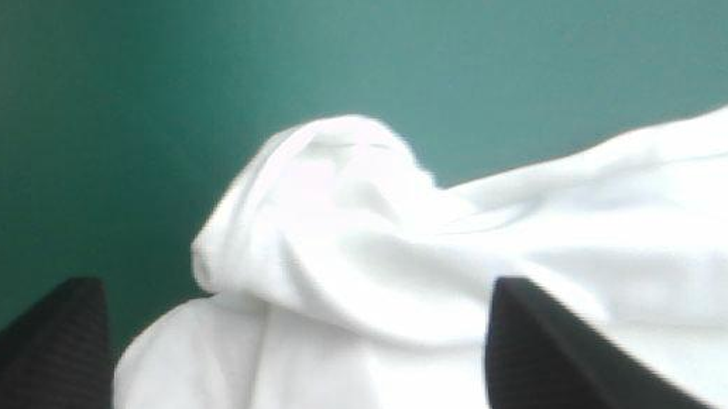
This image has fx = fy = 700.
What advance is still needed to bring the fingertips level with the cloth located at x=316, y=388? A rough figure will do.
About 0.09 m

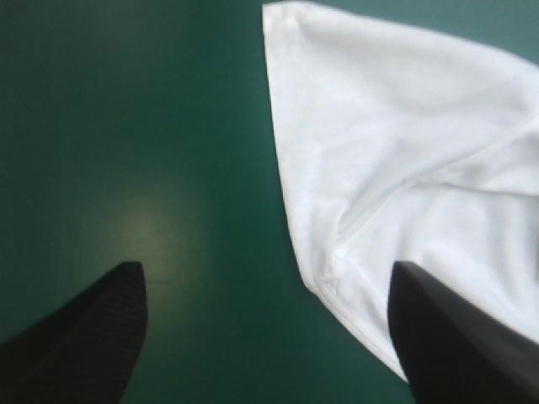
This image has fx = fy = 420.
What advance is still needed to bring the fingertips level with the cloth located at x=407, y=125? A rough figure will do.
About 0.16 m

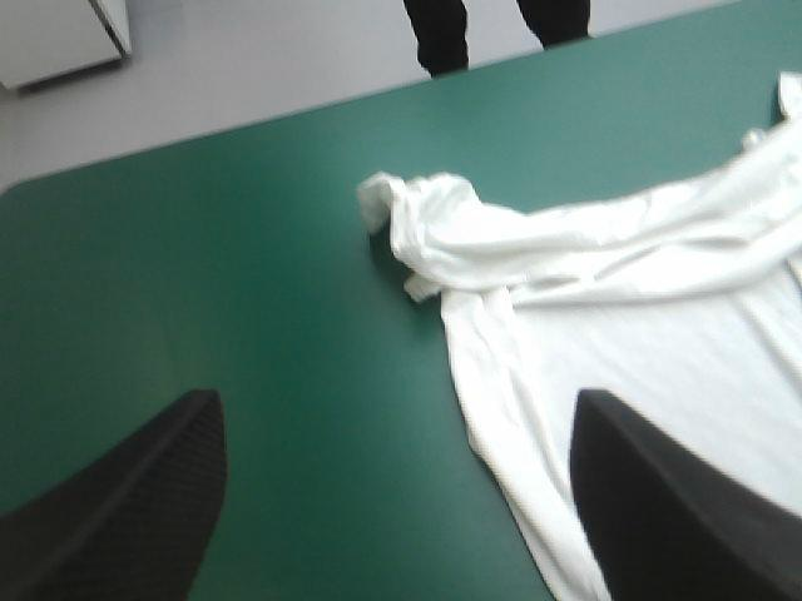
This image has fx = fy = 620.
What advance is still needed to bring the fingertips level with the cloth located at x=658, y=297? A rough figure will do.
About 0.37 m

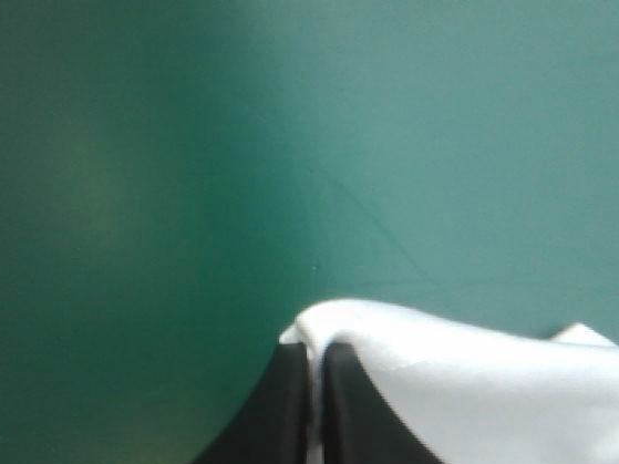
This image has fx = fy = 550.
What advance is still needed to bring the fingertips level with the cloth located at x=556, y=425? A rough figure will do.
About 0.07 m

